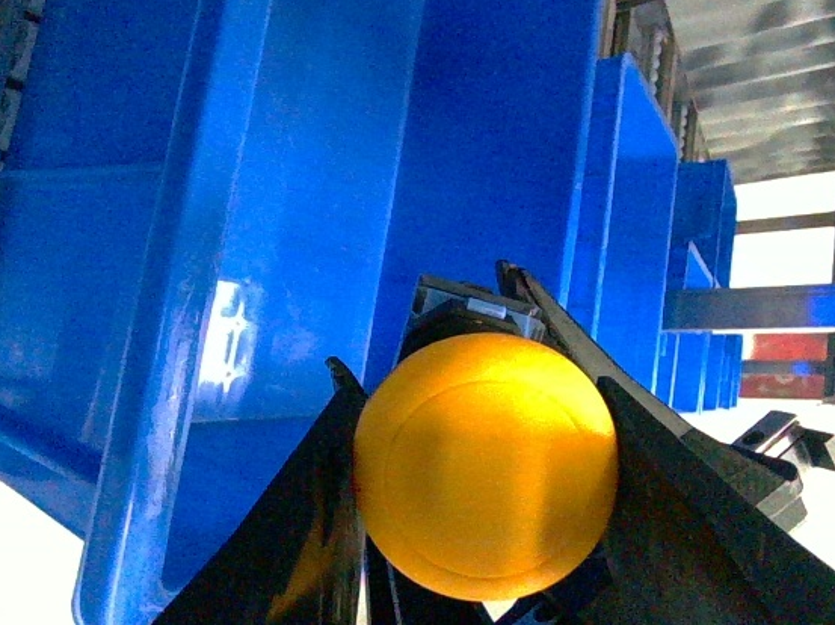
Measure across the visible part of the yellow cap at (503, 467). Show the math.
Real size ≈ 3.6 cm
Edge pixels: (355, 467), (616, 467)
Size in pixels = 616 − 355 = 261 px
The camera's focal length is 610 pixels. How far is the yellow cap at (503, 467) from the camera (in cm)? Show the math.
Depth = focal length × real size ÷ size in pixels = 610 × 3.6 ÷ 261 = 8.4 cm
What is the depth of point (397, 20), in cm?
51.5
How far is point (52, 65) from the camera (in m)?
0.26
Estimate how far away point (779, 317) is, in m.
0.87
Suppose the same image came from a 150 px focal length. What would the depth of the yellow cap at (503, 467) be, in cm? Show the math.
Depth = focal length × real size ÷ size in pixels = 150 × 3.6 ÷ 261 = 2.1 cm
